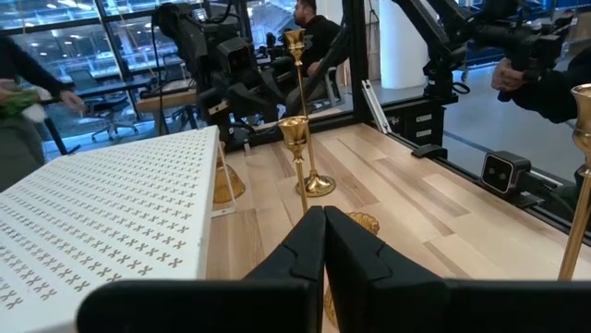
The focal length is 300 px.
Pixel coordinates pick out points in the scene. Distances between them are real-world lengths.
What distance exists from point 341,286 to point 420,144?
0.872 m

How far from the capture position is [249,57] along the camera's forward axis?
20.80 inches

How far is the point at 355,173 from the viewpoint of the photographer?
54.7 cm

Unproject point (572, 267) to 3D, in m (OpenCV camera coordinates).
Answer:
(0.171, 0.061, 0.184)

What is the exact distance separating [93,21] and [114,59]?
457 millimetres

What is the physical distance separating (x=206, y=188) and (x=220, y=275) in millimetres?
158

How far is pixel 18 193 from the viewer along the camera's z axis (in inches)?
11.75

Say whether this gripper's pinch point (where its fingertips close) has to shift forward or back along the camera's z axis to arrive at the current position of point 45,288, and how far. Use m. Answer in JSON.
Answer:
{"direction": "forward", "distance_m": 0.049}

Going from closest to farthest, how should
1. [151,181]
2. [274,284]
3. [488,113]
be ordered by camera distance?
[274,284], [151,181], [488,113]

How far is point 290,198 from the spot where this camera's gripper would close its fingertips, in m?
0.392

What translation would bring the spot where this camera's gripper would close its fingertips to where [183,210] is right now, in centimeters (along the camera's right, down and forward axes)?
(-9.3, 1.0, 10.6)

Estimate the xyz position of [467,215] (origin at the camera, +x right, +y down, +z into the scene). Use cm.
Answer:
(22.0, 5.8, 38.6)

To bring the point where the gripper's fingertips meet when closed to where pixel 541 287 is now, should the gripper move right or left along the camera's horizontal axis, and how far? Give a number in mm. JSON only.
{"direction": "right", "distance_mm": 19}

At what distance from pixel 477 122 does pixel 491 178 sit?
3172 millimetres

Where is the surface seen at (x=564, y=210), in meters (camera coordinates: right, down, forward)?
(0.311, 0.047, 0.345)

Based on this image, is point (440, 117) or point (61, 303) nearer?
point (61, 303)

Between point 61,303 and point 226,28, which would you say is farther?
point 226,28

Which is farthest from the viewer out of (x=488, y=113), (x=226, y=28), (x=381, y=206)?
(x=488, y=113)

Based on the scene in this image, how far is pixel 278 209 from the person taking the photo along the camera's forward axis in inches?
18.67

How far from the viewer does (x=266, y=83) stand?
0.550 metres

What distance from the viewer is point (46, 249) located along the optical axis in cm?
19.5

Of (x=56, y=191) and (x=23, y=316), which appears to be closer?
(x=23, y=316)

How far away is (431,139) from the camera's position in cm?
87.2

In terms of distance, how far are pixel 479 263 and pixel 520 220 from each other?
0.101 m

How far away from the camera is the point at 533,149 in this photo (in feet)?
7.821

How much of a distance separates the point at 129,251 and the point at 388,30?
3.988m

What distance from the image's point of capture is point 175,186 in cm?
25.7
